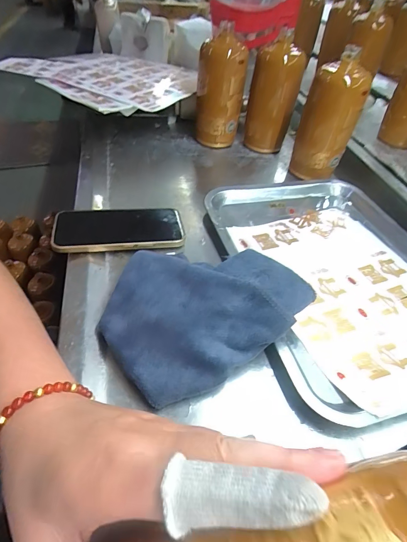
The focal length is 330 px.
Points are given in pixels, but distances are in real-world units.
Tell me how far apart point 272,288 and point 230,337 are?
60 millimetres

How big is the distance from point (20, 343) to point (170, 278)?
13.6 centimetres

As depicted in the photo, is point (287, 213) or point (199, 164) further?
point (199, 164)

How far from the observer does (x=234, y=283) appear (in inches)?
11.45

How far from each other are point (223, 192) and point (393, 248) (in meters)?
0.25

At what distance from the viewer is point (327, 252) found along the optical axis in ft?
1.43

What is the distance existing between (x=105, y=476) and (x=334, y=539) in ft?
0.30

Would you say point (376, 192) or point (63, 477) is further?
point (376, 192)

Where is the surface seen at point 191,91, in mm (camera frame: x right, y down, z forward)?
(-23, -346, 627)

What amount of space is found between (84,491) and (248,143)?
2.062 feet

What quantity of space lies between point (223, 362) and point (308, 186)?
0.37m

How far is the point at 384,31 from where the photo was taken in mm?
743

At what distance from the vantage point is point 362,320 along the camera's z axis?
361mm

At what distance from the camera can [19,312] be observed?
25.5cm

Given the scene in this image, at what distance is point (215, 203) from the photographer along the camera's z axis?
47.7cm

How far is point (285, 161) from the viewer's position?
62.1 centimetres

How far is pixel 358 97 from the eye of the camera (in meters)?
0.49

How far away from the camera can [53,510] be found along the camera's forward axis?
0.14m

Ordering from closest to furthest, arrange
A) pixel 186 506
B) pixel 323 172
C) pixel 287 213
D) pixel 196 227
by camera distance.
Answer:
pixel 186 506 < pixel 196 227 < pixel 287 213 < pixel 323 172

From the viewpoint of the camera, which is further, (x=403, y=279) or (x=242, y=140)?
(x=242, y=140)

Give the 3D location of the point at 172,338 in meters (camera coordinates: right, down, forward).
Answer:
(-0.027, 0.058, 0.283)

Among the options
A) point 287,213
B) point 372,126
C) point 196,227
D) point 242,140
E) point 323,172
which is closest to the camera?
point 196,227

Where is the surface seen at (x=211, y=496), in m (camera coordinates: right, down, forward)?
(0.003, 0.085, 0.122)
